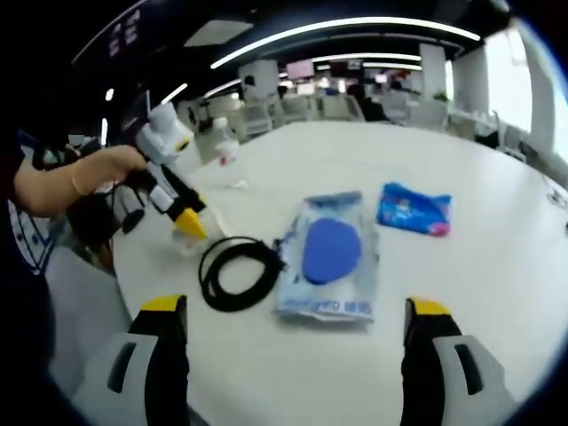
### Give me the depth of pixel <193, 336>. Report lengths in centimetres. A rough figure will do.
17cm

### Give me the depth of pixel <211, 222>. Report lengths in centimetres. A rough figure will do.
25cm

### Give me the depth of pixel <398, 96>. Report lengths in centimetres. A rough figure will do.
199cm

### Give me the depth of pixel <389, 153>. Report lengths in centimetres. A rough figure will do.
49cm

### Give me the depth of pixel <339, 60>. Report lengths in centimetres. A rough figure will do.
233cm

